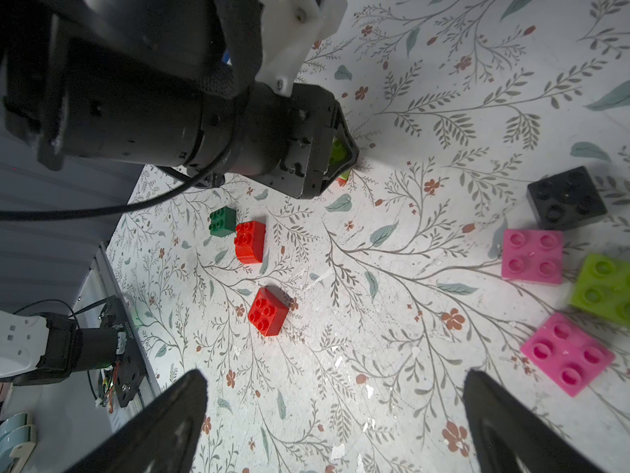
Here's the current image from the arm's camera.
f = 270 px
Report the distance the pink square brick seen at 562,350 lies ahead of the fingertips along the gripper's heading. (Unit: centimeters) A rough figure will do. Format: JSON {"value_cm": 5}
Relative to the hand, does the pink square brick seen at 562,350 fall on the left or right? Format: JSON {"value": "right"}
